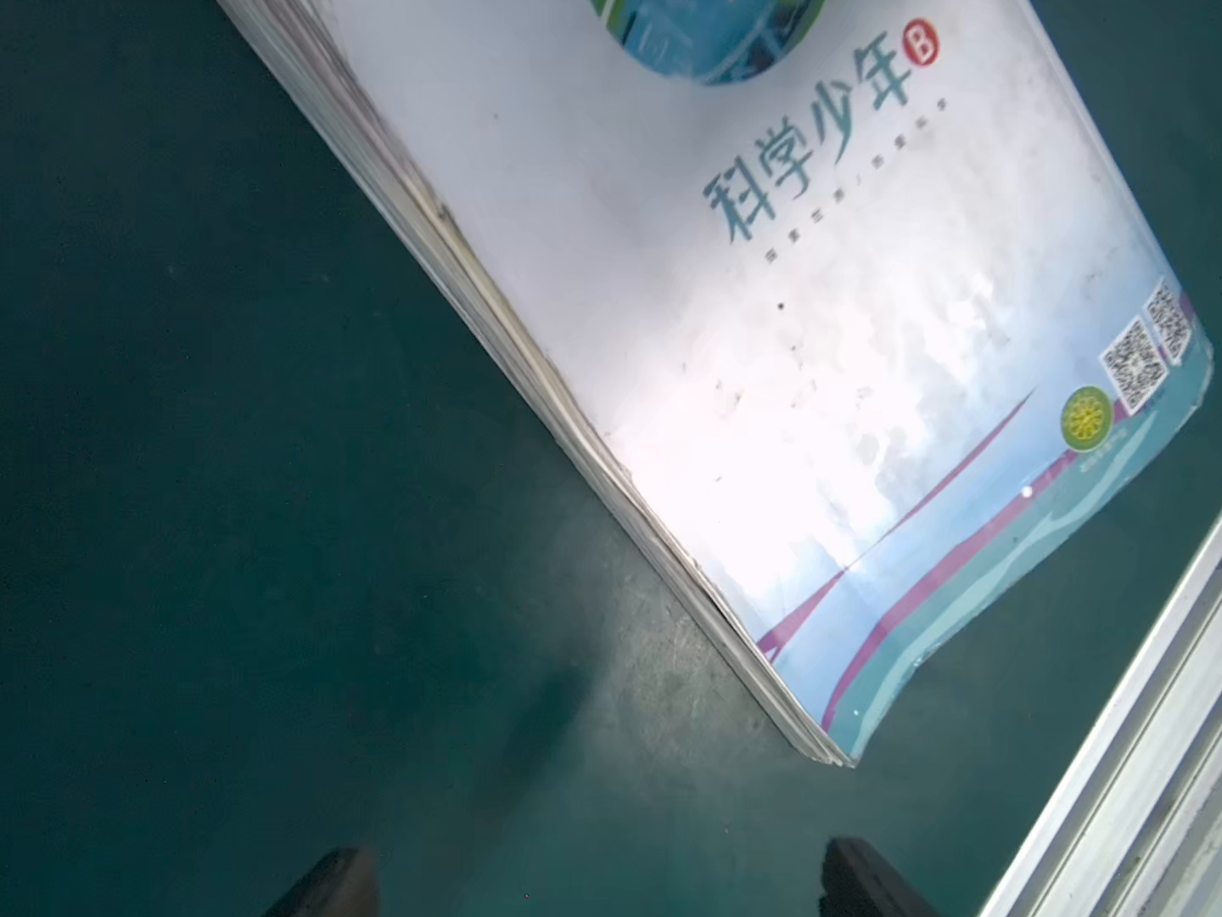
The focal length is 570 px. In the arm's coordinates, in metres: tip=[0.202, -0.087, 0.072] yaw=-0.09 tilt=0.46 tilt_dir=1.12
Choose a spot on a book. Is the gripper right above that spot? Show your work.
Book: pixel (766, 210)
Spot straight below the gripper: (566, 694)
Gap right in the image ≈ 0.045 m
Gap up in the image ≈ 0.112 m
Image right, in the arm's axes = (cos(yaw), sin(yaw)) = (cos(-0.09), sin(-0.09)) = (0.996, -0.090)
Image up, in the arm's axes = (-sin(yaw), cos(yaw)) = (0.090, 0.996)
Move = gap right · image right + gap up · image up = 0.045 · (0.996, -0.090) + 0.112 · (0.090, 0.996) = (0.055, 0.108) m
New position = tip + move = (0.202, -0.087) + (0.055, 0.108) = (0.257, 0.021) m
Length of the move = √(0.055² + 0.108²) = 0.121 m
Lined up (within 0.02 m)? 0.121 ≥ 0.02, so no
